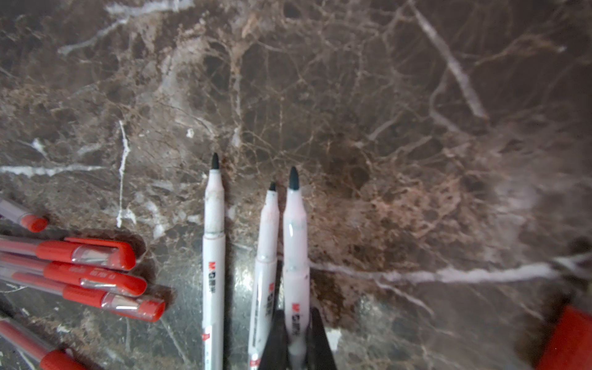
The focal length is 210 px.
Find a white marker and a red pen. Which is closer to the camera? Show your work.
White marker: pixel (297, 270), depth ≈ 7.3 cm
Red pen: pixel (97, 252), depth ≈ 11.4 cm
Depths: 7.3 < 11.4
Closer to the camera: white marker
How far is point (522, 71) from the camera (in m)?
0.069
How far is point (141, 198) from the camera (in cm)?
11.1
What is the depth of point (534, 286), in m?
0.078
